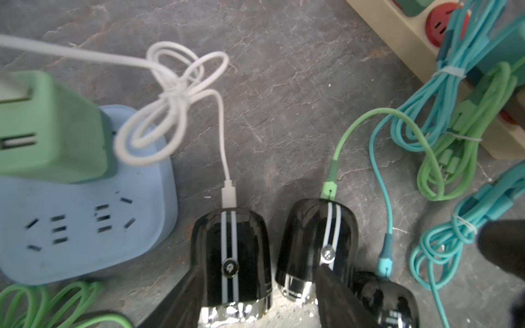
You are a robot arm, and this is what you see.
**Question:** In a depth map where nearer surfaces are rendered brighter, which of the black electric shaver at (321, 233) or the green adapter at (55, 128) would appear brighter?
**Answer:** the green adapter

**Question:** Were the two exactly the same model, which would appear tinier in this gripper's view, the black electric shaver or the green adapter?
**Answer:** the black electric shaver

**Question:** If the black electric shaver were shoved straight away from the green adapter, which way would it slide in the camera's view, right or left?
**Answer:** right

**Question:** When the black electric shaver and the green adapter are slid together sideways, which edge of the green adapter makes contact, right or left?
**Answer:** right

